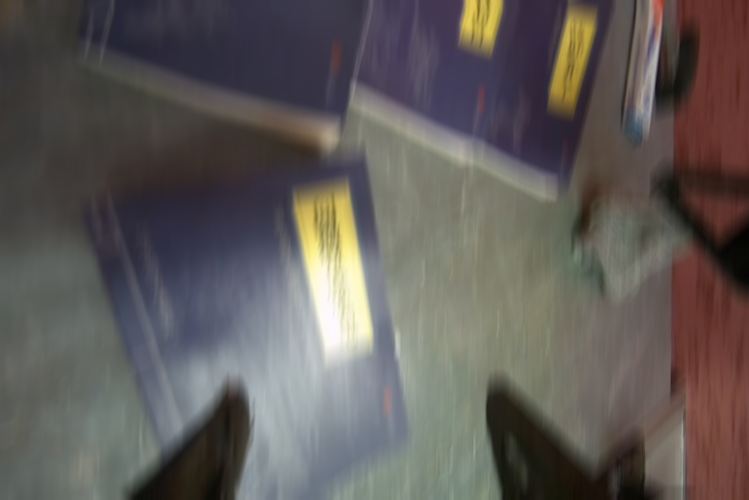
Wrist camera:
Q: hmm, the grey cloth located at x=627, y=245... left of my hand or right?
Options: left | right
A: right
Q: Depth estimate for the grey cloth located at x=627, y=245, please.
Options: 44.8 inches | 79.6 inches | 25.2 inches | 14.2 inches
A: 14.2 inches
